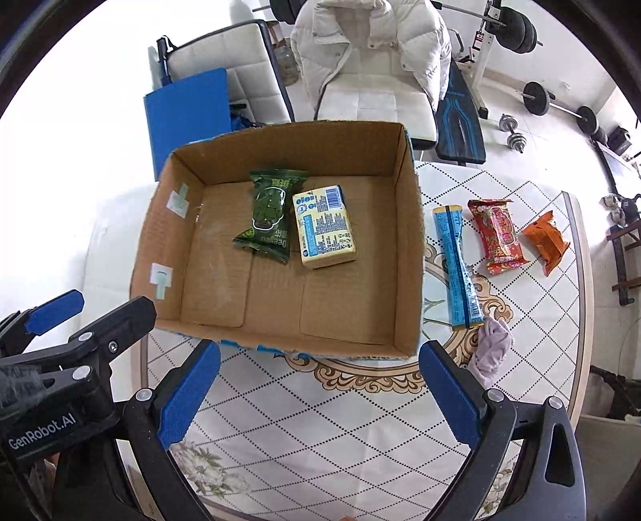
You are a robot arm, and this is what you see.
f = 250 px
The additional distance from the camera to pixel x=462, y=100, beyond pixel x=132, y=210, is 50.1 cm.
Out of pixel x=379, y=367 and pixel x=212, y=358, closest to the camera is pixel x=212, y=358.
Between pixel x=137, y=119 and pixel x=288, y=78, the more distant from the lens is pixel x=288, y=78.
A straight line from pixel x=379, y=367 to pixel x=132, y=210 would be 57.0 cm long.
In camera coordinates, pixel x=343, y=425 has a depth of 28.3 cm.
